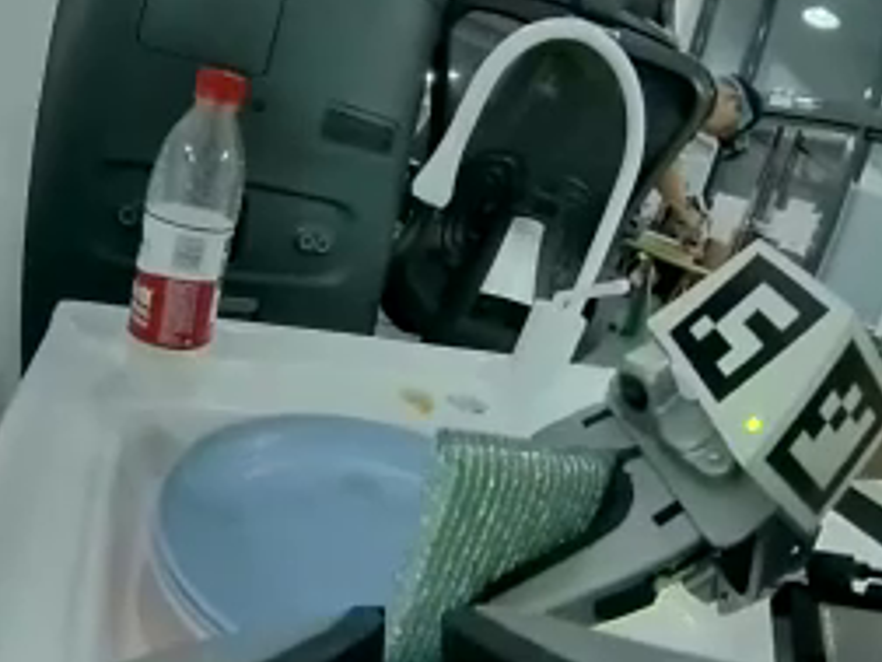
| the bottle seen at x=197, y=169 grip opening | 0.059m |
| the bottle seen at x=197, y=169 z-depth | 0.322m |
